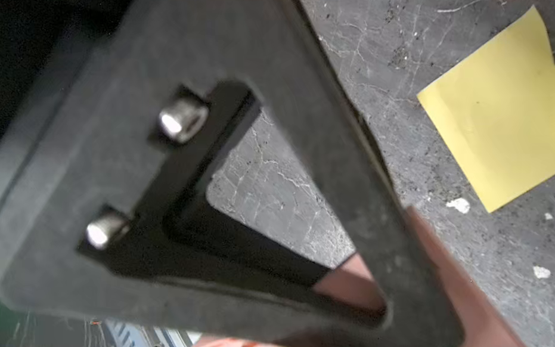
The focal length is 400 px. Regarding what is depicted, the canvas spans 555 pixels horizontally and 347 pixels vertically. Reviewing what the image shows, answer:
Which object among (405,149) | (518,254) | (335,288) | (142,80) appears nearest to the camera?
(142,80)

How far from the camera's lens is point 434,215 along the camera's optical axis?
0.230 meters

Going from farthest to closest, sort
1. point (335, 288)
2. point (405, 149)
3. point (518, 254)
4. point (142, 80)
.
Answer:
1. point (405, 149)
2. point (518, 254)
3. point (335, 288)
4. point (142, 80)

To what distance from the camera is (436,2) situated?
0.232 meters

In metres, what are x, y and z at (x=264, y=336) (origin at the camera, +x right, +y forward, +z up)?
(-0.002, 0.075, -0.028)

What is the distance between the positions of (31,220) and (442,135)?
0.211m

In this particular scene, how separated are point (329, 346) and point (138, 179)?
4.4cm

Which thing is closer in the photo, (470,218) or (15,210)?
(15,210)

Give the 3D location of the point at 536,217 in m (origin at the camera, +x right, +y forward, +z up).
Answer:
(0.138, 0.194, -0.022)

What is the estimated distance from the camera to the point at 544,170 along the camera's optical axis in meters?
0.190

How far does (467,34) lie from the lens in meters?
0.219

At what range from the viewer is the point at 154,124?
6.0 cm

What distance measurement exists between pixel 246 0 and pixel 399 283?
0.049 metres

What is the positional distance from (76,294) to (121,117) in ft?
0.099

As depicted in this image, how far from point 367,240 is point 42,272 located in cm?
5.1

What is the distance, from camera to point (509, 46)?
0.203 meters

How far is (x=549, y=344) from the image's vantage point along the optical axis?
18.9 cm

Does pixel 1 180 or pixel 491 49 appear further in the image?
pixel 491 49

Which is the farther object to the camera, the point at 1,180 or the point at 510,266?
the point at 510,266

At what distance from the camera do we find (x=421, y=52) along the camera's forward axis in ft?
0.780

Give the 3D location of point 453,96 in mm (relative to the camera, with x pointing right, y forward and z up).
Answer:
(104, 221, 42)

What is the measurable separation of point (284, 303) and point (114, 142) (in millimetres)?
37

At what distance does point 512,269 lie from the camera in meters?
0.201
